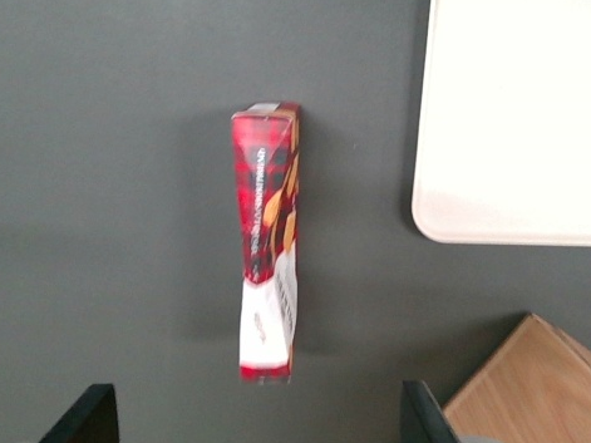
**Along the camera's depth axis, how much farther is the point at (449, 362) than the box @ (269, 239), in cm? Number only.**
13.8

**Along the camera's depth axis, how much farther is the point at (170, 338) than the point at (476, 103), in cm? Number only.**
7.2

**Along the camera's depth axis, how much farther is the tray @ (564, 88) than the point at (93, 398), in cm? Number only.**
27.6

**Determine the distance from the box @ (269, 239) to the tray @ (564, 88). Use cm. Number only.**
28.0

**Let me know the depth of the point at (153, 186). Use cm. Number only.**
44.1

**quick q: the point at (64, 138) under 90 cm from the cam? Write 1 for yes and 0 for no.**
1

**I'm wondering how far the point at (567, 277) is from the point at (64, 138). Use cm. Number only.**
48.1

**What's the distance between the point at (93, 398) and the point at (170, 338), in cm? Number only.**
36.5

